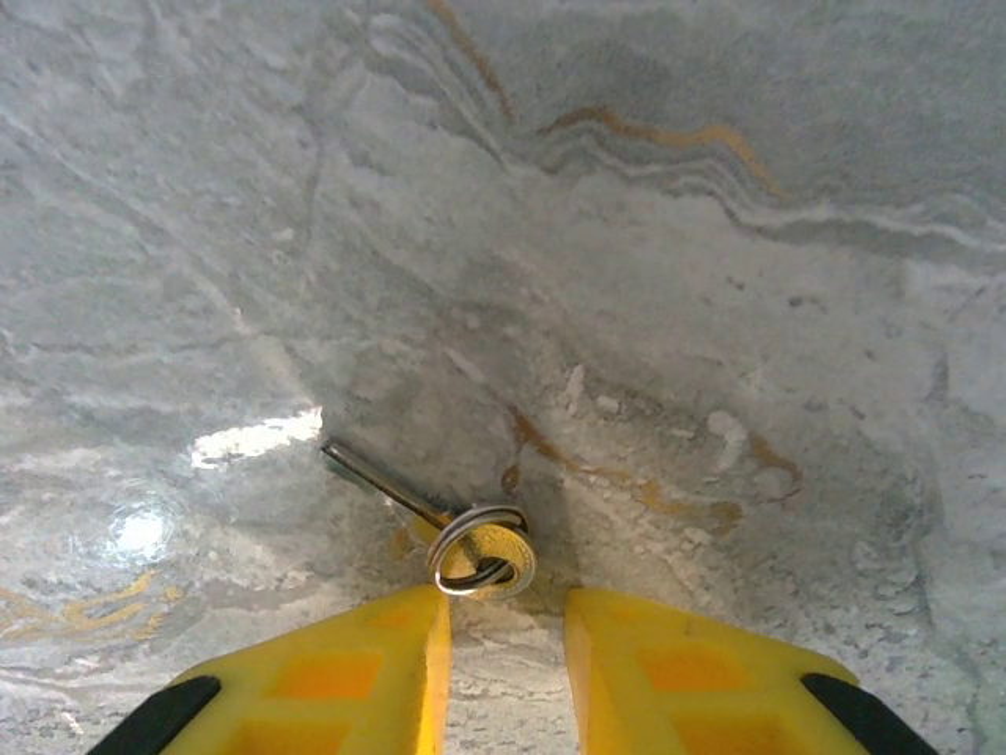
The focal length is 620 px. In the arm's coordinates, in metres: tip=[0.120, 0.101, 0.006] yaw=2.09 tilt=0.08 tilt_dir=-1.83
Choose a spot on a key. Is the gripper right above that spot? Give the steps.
Key: pixel (385, 480)
Going straight down, the gripper lands at: (512, 610)
Gap right in the image ≈ -0.016 m
Gap up in the image ≈ 0.024 m
Image right, in the arm's axes = (cos(yaw), sin(yaw)) = (cos(2.09), sin(2.09)) = (-0.496, 0.868)
Image up, in the arm's axes = (-sin(yaw), cos(yaw)) = (-0.868, -0.496)
Move = gap right * image right + gap up * image up = -0.016 * (-0.496, 0.868) + 0.024 * (-0.868, -0.496) = (-0.013, -0.026) m
Goal = tip + move = (0.120, 0.101) + (-0.013, -0.026) = (0.107, 0.075) m
Distance to move = sqrt((-0.013)^2 + (-0.026)^2) = 0.029 m
Lined up (within 0.02 m)? 0.029 >= 0.02, so no
